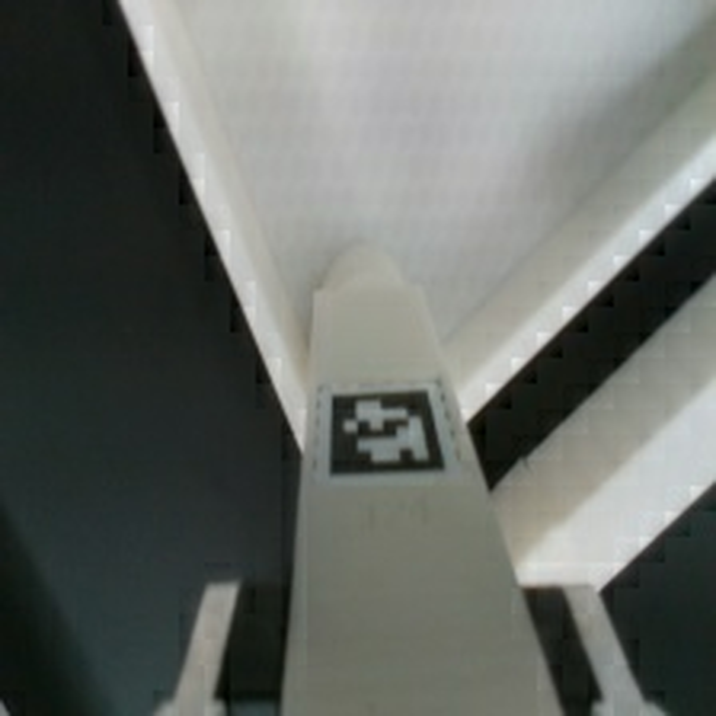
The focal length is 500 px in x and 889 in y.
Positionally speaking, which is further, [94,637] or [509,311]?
[94,637]

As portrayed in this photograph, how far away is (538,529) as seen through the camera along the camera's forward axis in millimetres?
170

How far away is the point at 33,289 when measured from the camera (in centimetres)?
17.0

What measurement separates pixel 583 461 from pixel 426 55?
9.4 cm

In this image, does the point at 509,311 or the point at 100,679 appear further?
the point at 100,679

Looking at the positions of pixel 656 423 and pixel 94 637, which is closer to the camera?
pixel 656 423

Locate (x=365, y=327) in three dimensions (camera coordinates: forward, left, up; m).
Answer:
(0.115, -0.001, 0.003)

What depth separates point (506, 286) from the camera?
6.94 inches

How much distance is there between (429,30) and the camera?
6.33 inches

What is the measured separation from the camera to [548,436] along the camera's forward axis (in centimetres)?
19.0

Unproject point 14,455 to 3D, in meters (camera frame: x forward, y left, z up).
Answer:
(0.180, 0.124, -0.021)

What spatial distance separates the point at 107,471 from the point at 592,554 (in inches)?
6.69

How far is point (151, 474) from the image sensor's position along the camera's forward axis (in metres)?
0.185

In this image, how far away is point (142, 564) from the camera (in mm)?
192

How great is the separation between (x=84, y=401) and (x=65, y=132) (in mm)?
52

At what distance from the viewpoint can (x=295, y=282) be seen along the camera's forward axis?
173mm

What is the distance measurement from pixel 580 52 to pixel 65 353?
182 mm

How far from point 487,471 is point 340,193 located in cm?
8.2

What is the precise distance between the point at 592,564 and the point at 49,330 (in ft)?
0.618

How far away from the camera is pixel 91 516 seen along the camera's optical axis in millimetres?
187

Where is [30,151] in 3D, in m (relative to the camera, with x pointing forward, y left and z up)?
(0.162, 0.107, 0.036)
